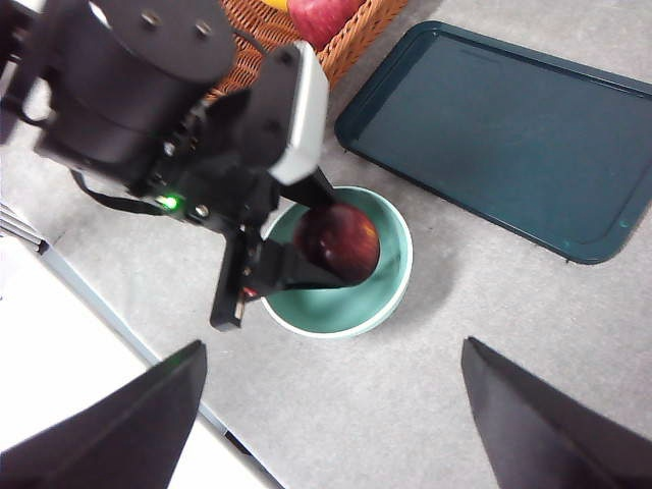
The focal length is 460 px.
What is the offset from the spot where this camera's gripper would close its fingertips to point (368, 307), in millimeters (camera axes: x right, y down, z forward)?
(24, 17, 210)

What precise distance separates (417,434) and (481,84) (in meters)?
0.308

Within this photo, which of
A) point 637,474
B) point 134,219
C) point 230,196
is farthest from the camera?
point 134,219

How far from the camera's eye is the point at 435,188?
15.29 inches

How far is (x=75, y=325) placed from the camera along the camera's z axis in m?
0.450

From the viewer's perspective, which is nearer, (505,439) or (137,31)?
(505,439)

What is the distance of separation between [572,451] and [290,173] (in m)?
0.158

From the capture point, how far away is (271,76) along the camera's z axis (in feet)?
0.673

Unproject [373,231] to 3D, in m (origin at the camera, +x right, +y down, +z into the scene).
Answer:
(0.027, -0.008, 0.314)

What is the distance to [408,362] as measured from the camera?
0.343 m

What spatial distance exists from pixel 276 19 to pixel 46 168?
1.085 feet

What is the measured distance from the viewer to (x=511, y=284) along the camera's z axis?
0.345 meters

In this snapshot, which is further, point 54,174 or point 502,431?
point 54,174

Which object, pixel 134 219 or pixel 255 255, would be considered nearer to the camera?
pixel 255 255

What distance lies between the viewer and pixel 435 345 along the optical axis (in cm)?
34.2

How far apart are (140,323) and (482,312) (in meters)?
0.304

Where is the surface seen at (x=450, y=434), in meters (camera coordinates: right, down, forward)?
(0.080, 0.131, 0.316)

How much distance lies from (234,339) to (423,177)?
215 millimetres

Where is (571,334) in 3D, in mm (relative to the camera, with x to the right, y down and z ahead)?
(164, 63, 319)

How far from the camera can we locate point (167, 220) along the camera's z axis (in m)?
0.470

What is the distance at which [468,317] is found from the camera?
34.4 cm

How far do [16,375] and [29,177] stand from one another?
0.249m

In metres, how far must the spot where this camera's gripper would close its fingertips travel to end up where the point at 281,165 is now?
0.102

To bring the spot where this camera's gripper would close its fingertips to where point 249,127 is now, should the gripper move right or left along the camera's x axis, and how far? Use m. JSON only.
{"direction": "left", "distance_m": 0.039}

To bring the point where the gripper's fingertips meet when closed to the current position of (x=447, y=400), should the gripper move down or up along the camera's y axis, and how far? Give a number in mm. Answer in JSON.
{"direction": "down", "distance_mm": 82}

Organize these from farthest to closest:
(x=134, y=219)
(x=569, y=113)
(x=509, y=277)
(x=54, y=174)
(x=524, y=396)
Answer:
(x=54, y=174) → (x=134, y=219) → (x=569, y=113) → (x=509, y=277) → (x=524, y=396)

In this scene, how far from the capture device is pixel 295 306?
339 mm
